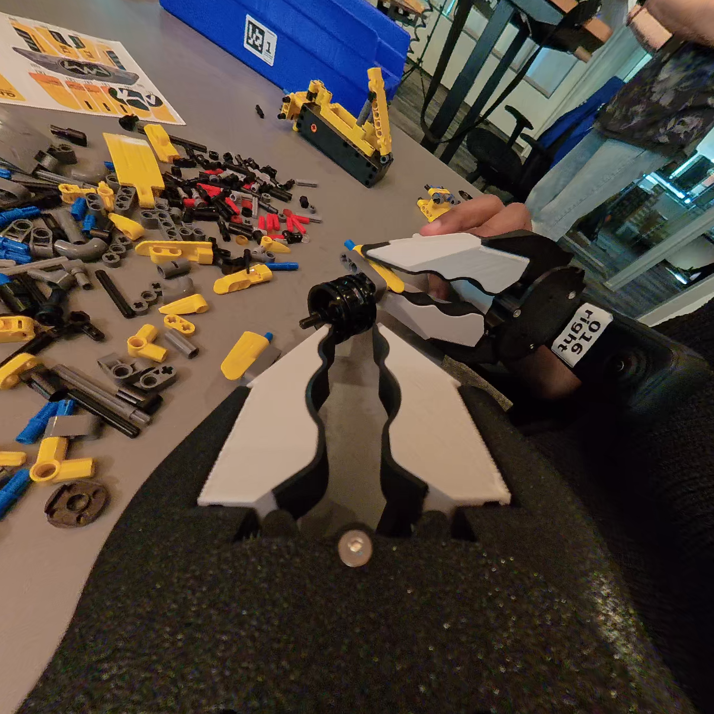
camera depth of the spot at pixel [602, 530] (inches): 7.2
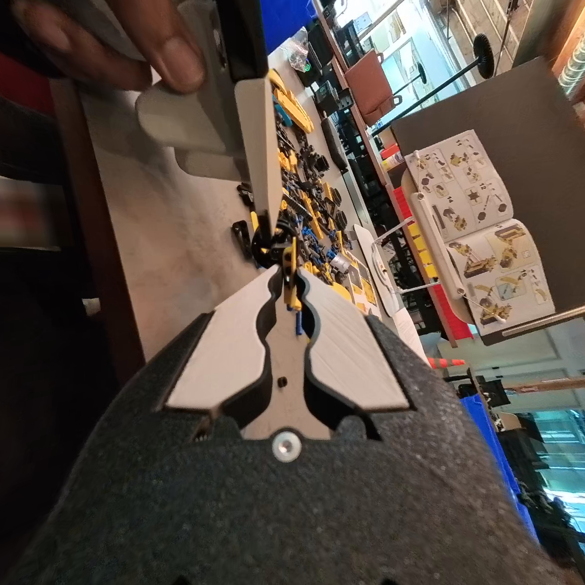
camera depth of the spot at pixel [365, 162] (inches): 71.4
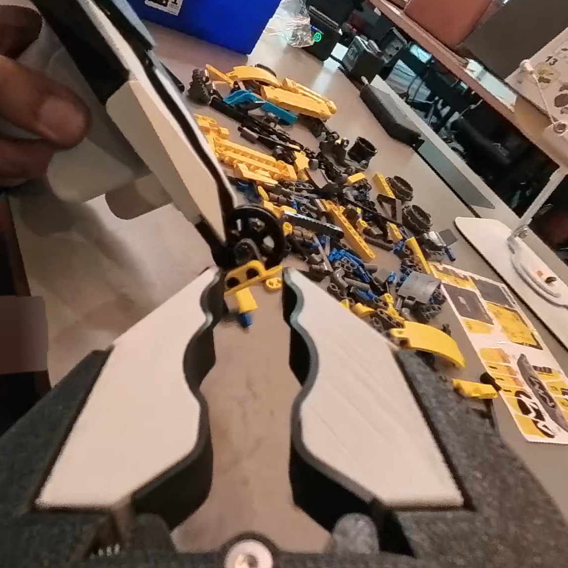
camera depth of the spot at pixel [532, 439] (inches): 11.9
